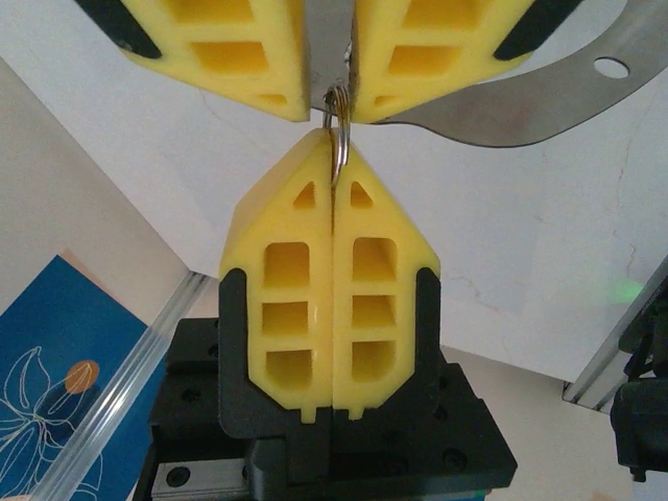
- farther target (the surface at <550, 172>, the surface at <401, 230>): the surface at <550, 172>
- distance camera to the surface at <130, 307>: 77.1 centimetres
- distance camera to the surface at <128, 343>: 78.3 centimetres
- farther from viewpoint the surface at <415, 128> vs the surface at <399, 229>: the surface at <415, 128>
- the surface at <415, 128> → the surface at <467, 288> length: 22.6 centimetres
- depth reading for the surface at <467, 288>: 47.6 centimetres
